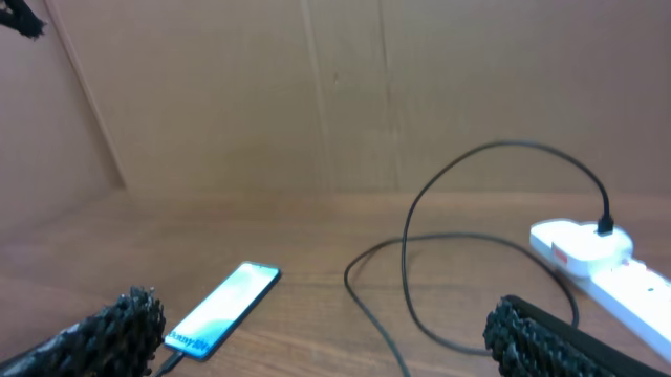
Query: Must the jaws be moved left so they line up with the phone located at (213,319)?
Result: yes
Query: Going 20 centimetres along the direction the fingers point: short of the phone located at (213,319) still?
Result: yes
